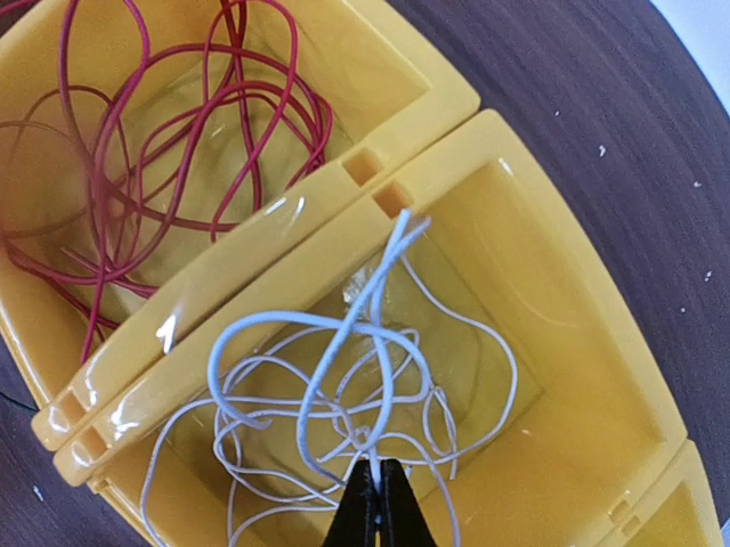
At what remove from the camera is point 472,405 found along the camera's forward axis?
158 mm

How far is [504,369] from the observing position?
160 millimetres

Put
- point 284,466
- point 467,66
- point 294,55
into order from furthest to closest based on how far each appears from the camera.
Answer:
point 467,66
point 284,466
point 294,55

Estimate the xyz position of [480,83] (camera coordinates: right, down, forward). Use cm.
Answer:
(5.4, -9.1, 16.8)

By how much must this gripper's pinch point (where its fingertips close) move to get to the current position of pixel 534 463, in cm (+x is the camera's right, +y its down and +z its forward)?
(6.0, 1.8, 3.3)

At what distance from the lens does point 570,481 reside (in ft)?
0.34

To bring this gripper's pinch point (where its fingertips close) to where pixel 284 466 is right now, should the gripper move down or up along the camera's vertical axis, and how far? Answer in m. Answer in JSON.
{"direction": "down", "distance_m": 0.028}

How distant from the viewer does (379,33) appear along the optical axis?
3.21 inches

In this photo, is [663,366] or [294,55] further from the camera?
[663,366]

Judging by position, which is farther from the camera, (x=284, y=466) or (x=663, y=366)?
(x=663, y=366)

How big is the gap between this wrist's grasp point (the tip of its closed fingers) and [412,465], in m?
0.07

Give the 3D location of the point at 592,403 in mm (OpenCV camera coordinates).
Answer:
(78, 46, 115)

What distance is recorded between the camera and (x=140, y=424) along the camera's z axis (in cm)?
6.9

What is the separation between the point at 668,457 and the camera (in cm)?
8.5

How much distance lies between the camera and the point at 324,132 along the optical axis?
15.4 cm

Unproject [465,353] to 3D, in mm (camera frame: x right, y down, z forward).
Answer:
(40, 35, 158)

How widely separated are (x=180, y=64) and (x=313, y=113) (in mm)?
66

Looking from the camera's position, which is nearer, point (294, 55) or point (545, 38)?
point (294, 55)

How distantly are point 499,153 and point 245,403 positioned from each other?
12.9 centimetres

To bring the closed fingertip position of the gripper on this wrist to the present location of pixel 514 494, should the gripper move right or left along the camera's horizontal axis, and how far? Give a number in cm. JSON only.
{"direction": "right", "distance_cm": 5.0}

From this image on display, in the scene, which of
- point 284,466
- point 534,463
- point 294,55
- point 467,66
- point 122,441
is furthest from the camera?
point 467,66

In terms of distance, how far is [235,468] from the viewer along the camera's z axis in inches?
5.57

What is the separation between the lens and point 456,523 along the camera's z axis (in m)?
0.12

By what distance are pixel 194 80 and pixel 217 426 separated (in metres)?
0.15

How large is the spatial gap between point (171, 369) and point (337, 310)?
8.5cm

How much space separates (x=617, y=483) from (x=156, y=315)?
0.13m

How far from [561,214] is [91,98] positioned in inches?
6.52
